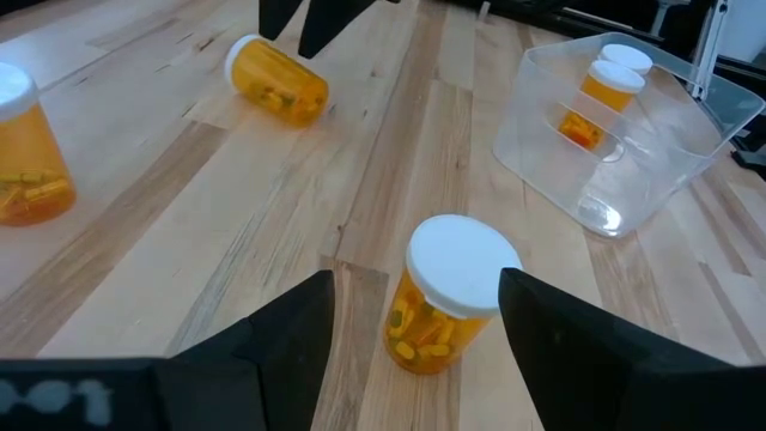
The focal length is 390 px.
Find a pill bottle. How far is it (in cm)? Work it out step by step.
Pixel: (461, 252)
Edges: (402, 275), (490, 319)
Size in pixels = √((490 - 402)² + (319 - 275)²) = 98 px
Real size ≈ 3.8 cm
Depth = focal length · real size / size in pixels = 390 · 3.8 / 98 = 15.1 cm
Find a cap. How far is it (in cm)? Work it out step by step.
Pixel: (620, 54)
Edges: (602, 48), (651, 66)
Size in pixels = √((651 - 602)² + (66 - 48)²) = 52 px
Real size ≈ 4.5 cm
Depth = focal length · real size / size in pixels = 390 · 4.5 / 52 = 33.8 cm
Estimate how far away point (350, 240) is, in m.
0.237
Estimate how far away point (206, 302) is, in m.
0.191
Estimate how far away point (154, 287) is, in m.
0.190
